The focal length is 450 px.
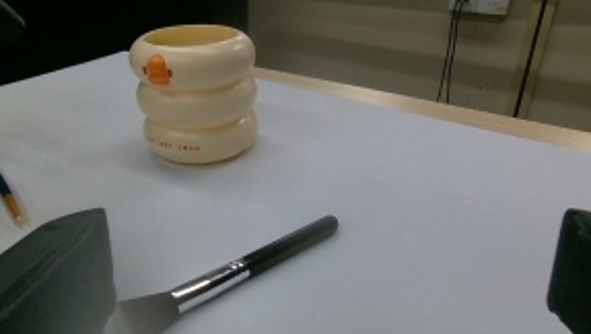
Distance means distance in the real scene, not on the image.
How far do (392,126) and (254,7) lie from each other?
4.986 ft

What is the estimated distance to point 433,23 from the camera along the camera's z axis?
1.478 m

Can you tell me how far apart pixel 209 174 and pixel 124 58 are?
15.92 inches

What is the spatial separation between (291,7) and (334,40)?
0.710ft

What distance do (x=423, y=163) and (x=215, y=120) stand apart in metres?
0.177

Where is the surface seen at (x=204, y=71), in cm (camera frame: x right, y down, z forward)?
(-6.8, -7.2, 34.0)

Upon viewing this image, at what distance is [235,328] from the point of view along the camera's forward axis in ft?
0.743

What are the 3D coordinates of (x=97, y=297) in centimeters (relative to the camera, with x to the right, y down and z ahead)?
(-3.4, 2.3, 7.6)

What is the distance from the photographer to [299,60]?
1.806 meters

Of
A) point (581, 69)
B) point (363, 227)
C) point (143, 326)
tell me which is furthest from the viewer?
point (581, 69)

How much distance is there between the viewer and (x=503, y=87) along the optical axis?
145.0 centimetres

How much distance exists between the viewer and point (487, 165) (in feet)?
1.234

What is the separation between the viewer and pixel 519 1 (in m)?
1.331

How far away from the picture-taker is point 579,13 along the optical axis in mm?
1278

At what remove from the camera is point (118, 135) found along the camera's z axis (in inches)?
17.27

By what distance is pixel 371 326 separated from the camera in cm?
22.6

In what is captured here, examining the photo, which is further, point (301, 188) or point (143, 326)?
point (301, 188)

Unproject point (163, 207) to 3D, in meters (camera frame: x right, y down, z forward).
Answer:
(-0.097, 0.030, 0.326)

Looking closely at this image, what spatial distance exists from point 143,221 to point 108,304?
0.242 m

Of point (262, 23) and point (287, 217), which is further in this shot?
point (262, 23)

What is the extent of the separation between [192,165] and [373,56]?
4.467 ft

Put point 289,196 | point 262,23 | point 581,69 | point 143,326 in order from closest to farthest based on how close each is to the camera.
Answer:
point 143,326 < point 289,196 < point 581,69 < point 262,23
